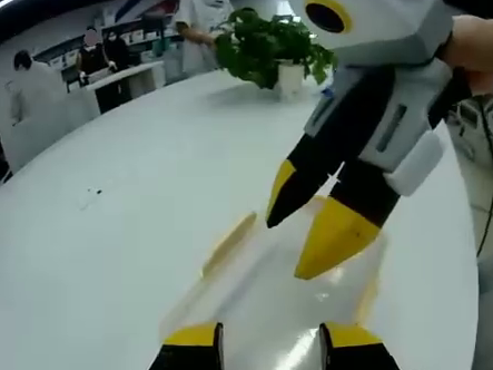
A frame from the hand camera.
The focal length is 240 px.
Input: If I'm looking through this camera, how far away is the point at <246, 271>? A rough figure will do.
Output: Looks like 0.23 meters.
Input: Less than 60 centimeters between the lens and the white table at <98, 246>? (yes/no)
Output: yes
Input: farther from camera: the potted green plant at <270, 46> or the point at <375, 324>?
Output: The potted green plant at <270, 46>, by depth.
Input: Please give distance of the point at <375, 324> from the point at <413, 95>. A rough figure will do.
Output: Best guess: 0.20 meters.
